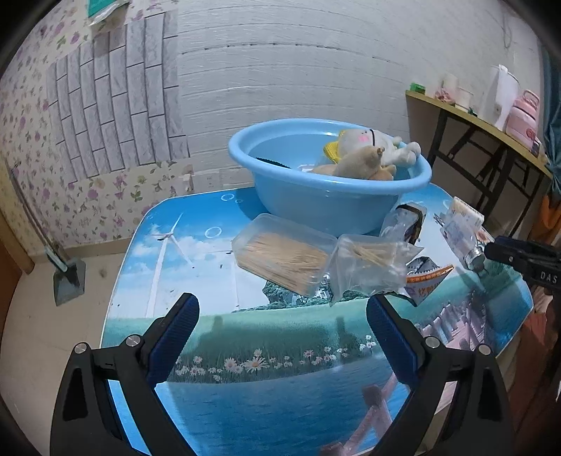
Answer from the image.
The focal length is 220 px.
The camera's distance to the spot at pixel 150,294 comes out to 7.3 inches.
The camera is separated from the spot at pixel 190,162 by 29.2 inches.
The camera's distance to the spot at pixel 311,179 comes out to 6.3 inches.
Of the spot at pixel 105,182 and the spot at pixel 238,265, the camera is closer to the spot at pixel 238,265.
Straight-line distance, the spot at pixel 333,405 to the spot at pixel 150,294: 7.7 inches.
A straight line from the spot at pixel 349,399 to the spot at pixel 238,265 would be 6.4 inches long.
By my estimate, the spot at pixel 333,405 is 4.6 inches from the camera.
The camera sees the spot at pixel 349,399 at a depth of 4.7 inches.
